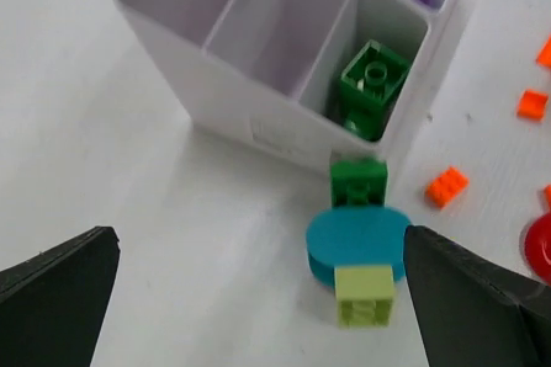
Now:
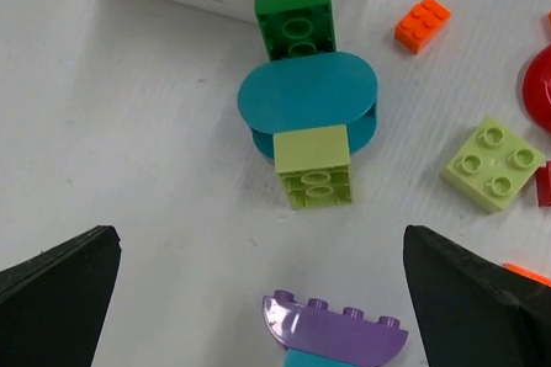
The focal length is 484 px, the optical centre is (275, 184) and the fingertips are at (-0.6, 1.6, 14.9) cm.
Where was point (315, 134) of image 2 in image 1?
[368, 270]
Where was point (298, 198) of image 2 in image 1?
[344, 319]
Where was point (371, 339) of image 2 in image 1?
out of view
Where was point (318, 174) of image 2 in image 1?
[367, 302]
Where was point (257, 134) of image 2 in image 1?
[315, 264]
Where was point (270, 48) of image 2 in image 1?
[334, 200]
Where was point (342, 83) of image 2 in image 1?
[388, 232]
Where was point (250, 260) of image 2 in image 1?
[300, 366]
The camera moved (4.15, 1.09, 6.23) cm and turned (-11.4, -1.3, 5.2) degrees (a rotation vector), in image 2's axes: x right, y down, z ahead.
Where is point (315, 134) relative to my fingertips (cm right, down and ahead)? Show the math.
Same point in image 1: (368, 270)
Lens distortion: small
Corrected for the turn = (368, 270) rotated by (11.4, 1.3, -5.2) degrees = (381, 164)
Disparity in x = 381 - 315 = 66 px
Pixels from centre = 381 - 275 = 106 px
Depth = (focal length · move right - pixels from centre · move ahead) / disparity = (484 · 4.15 - 106 · 6.23) / 66 = (2008.6 - 660.38) / 66 = 1348.22 / 66 = 20.4 cm
Right of the camera = (x - centre x) · depth / focal length = (315 - 275) · 20.4 / 484 = 1.7 cm
Down from the camera = (y - centre y) · depth / focal length = (134 - 184) · 20.4 / 484 = -2.1 cm
Offset = (right, down, depth) - fingertips = (1.7, -2.1, 20.4) - (-0.6, 1.6, 14.9) = (2.3, -3.7, 5.5) cm
Would the fingertips close on that exact spot? no
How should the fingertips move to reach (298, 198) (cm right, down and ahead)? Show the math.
Same point in image 1: (344, 319)
Lens distortion: small
Corrected for the turn = (344, 319) rotated by (11.4, 1.3, -5.2) degrees = (360, 213)
Disparity in x = 360 - 298 = 62 px
Pixels from centre = 360 - 275 = 85 px
Depth = (focal length · move right - pixels from centre · move ahead) / disparity = (484 · 4.15 - 85 · 6.23) / 62 = (2008.6 - 529.55) / 62 = 1479.05 / 62 = 23.9 cm
Right of the camera = (x - centre x) · depth / focal length = (298 - 275) · 23.9 / 484 = 1.1 cm
Down from the camera = (y - centre y) · depth / focal length = (198 - 184) · 23.9 / 484 = 0.7 cm
Offset = (right, down, depth) - fingertips = (1.1, 0.7, 23.9) - (-0.6, 1.6, 14.9) = (1.7, -0.9, 9.0) cm
Would the fingertips close on that exact spot? no
